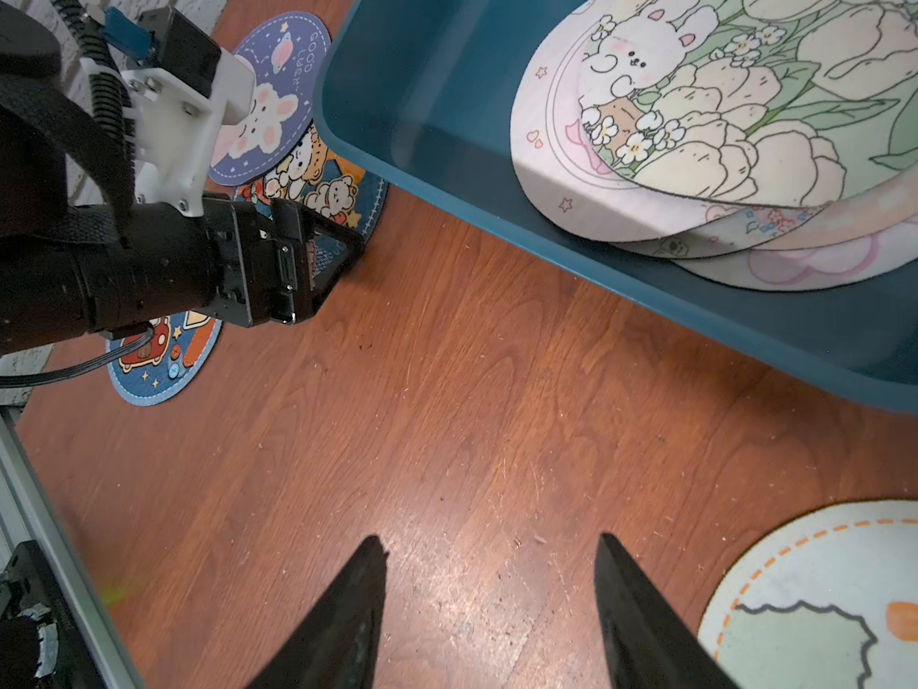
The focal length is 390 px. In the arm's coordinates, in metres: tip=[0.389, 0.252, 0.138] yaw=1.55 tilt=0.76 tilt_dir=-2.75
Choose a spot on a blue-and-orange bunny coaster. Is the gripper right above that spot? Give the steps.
Blue-and-orange bunny coaster: at (152, 374)
Spot straight below the gripper: (579, 492)
Error right in the picture ≈ -0.392 m
Error up in the picture ≈ 0.075 m
Picture right, in the arm's axes = (cos(yaw), sin(yaw)) = (cos(1.55), sin(1.55)) = (0.021, 1.000)
Picture up, in the arm's axes = (-sin(yaw), cos(yaw)) = (-1.000, 0.021)
Move = error right · picture right + error up · picture up = -0.392 · (0.021, 1.000) + 0.075 · (-1.000, 0.021) = (-0.083, -0.390) m
Goal = tip + move = (0.389, 0.252) + (-0.083, -0.390) = (0.306, -0.138) m
Distance to move = √((-0.083)² + (-0.390)²) = 0.399 m
Lined up (within 0.02 m)? 0.399 ≥ 0.02, so no
